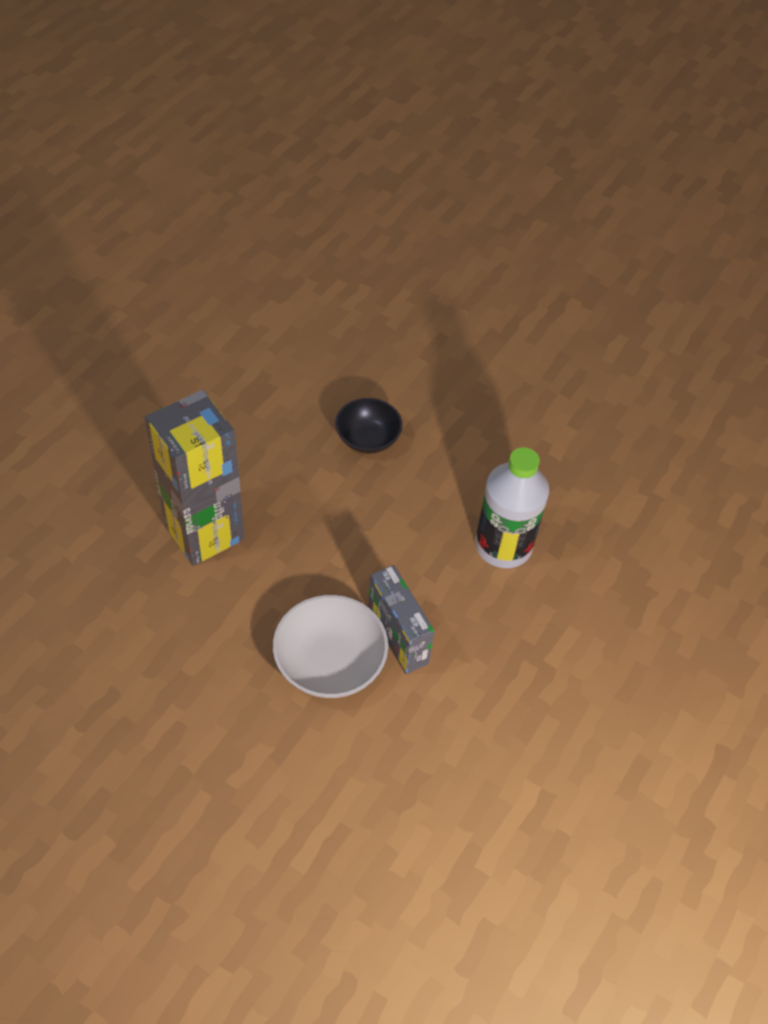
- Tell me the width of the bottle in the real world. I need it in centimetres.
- 6.4 cm
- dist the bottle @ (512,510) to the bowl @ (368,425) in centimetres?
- 26.4 cm
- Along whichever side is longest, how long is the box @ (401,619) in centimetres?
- 11.1 cm
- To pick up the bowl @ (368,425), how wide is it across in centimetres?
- 7.5 cm
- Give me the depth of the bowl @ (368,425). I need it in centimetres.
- 137.3 cm
